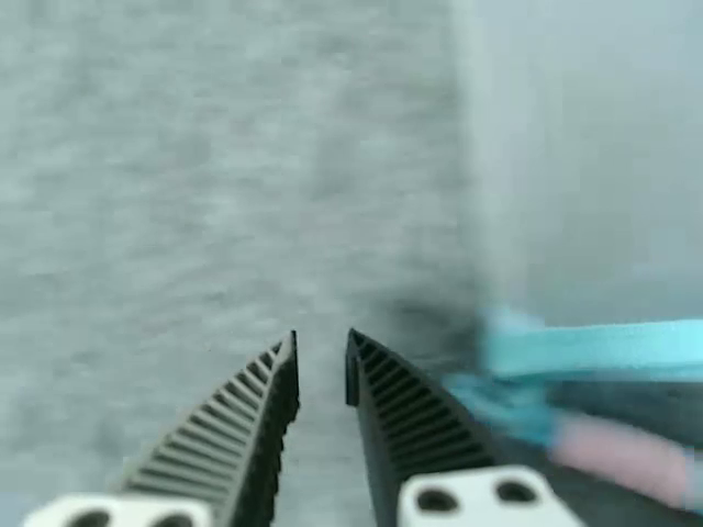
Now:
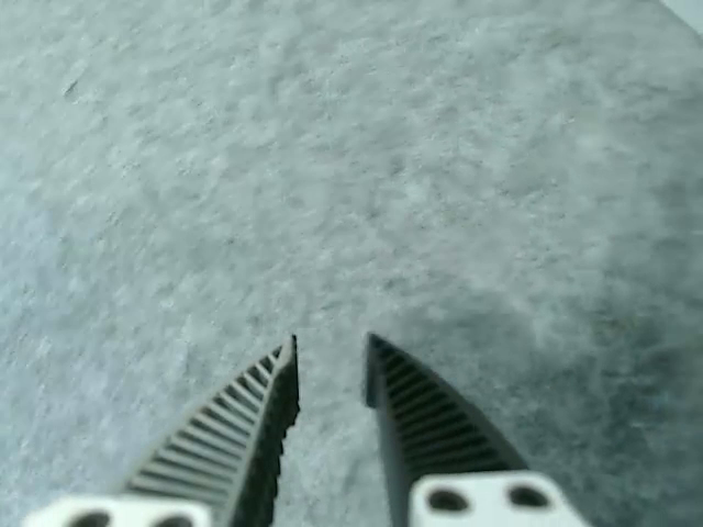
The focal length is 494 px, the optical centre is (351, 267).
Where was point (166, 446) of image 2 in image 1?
on the gripper
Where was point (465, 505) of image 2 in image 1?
on the gripper
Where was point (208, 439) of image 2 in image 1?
on the gripper
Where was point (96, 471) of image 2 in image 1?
out of view
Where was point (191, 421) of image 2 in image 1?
on the gripper
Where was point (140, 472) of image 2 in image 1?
on the gripper
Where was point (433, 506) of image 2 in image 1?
on the gripper
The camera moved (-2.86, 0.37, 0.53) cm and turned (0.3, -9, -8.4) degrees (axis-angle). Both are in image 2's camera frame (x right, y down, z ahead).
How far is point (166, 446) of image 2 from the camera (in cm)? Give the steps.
Match in image 1: it moves with the camera, so can't triangulate
Estimated depth ≈ 8.8 cm
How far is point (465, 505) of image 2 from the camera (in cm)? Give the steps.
Match in image 1: it moves with the camera, so can't triangulate
Estimated depth ≈ 7.2 cm
